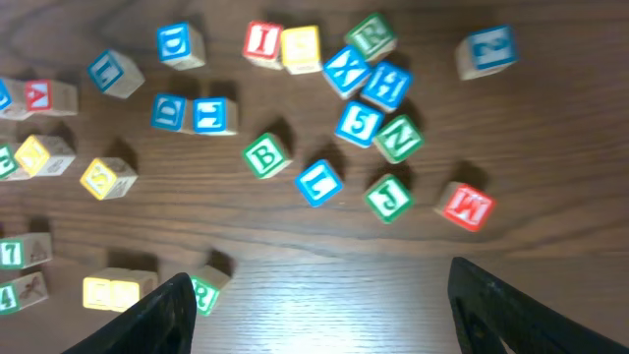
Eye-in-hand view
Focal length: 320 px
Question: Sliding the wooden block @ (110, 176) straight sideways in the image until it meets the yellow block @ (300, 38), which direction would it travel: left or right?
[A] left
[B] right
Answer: B

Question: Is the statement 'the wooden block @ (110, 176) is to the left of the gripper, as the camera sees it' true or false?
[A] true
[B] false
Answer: A

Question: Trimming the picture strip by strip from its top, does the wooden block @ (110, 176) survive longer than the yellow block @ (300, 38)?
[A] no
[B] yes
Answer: B

